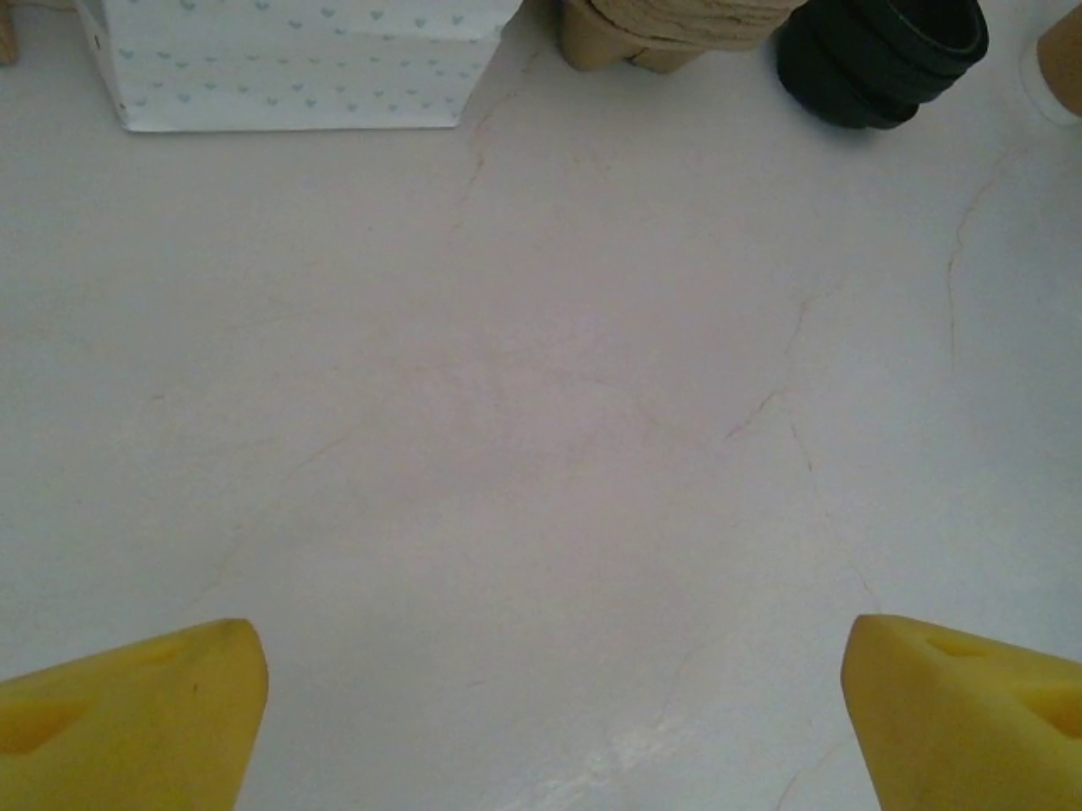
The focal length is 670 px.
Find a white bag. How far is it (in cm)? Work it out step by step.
Location: (186, 63)
Edges: (98, 65), (486, 65)
Apparent size = 486 − 98 = 388 px
Actual size ≈ 11.5 cm
Depth = focal length × actual size / apparent size = 670 × 11.5 / 388 = 19.9 cm
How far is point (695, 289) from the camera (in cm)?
28.7
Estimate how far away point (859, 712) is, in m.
0.090
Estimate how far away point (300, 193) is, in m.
0.226
